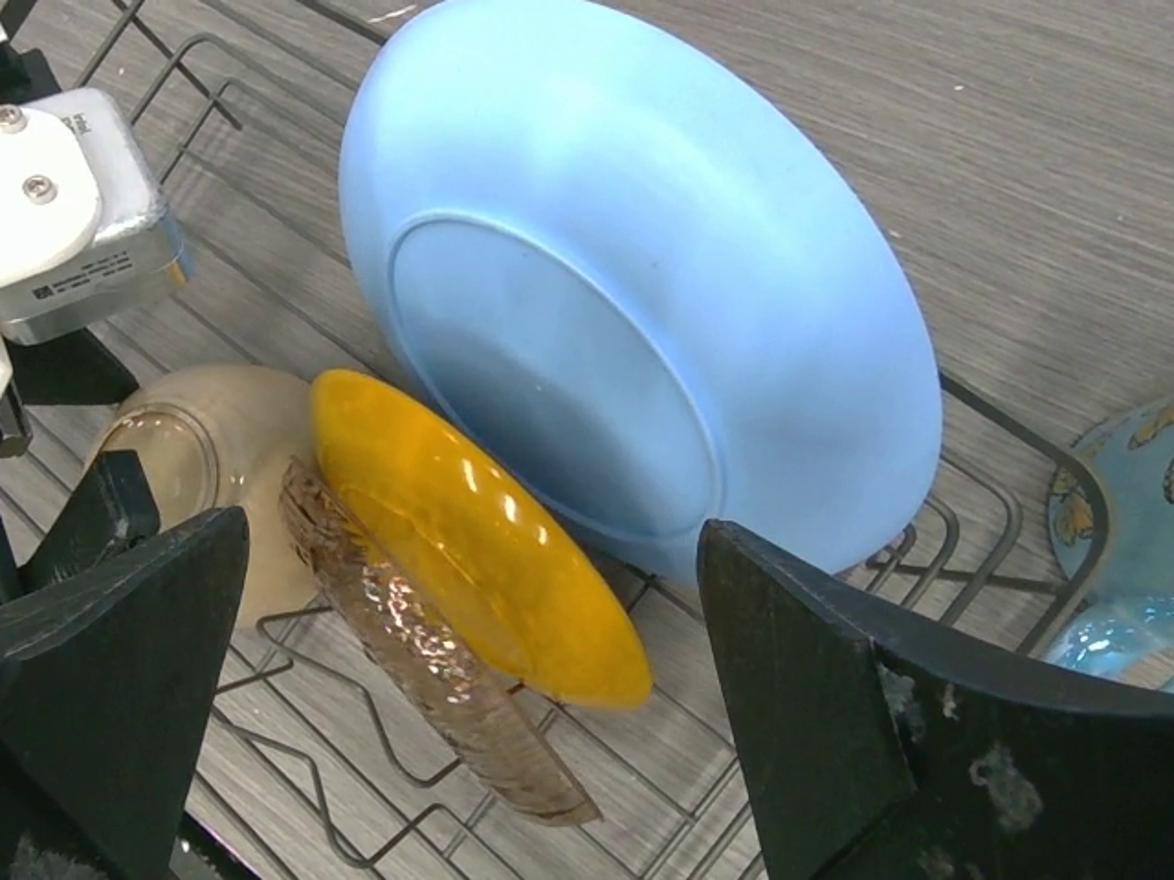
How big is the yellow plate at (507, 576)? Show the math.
True size: about 13.2 cm
Opposite edges: (327, 372), (619, 706)
Size in pixels = sqrt((619 - 327)^2 + (706 - 372)^2) = 444 px
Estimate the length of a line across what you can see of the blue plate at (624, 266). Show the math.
True size: about 17.2 cm
Opposite edges: (379, 58), (904, 525)
Size in pixels = sqrt((904 - 379)^2 + (525 - 58)^2) = 703 px
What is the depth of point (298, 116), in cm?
39.7
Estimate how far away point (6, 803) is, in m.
0.076
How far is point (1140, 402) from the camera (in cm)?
28.3
